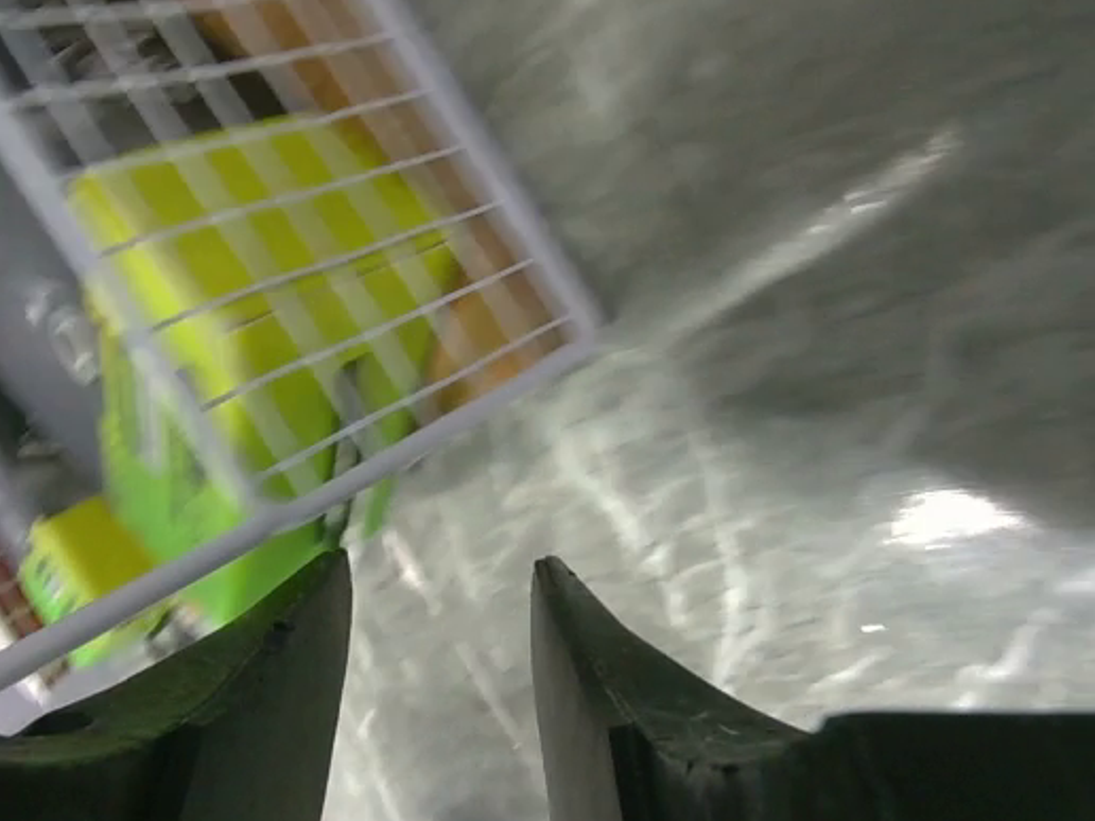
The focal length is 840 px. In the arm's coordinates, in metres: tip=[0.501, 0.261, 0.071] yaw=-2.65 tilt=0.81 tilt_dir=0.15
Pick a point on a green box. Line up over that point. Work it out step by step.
Green box: pixel (257, 268)
Where the gripper would land: (611, 461)
Offset right in the picture ≈ -0.030 m
Offset up in the picture ≈ 0.051 m
Picture right, in the arm's axes = (cos(yaw), sin(yaw)) = (cos(-2.65), sin(-2.65)) = (-0.882, -0.472)
Picture up, in the arm's axes = (-sin(yaw), cos(yaw)) = (0.472, -0.882)
Move = offset right × picture right + offset up × picture up = -0.030 × (-0.882, -0.472) + 0.051 × (0.472, -0.882) = (0.051, -0.031) m
Target = tip + move = (0.501, 0.261) + (0.051, -0.031) = (0.552, 0.230) m
Distance to move = √(0.051² + (-0.031)²) = 0.060 m
Lined up to begin with (within 0.02 m)? 0.060 ≥ 0.02, so no
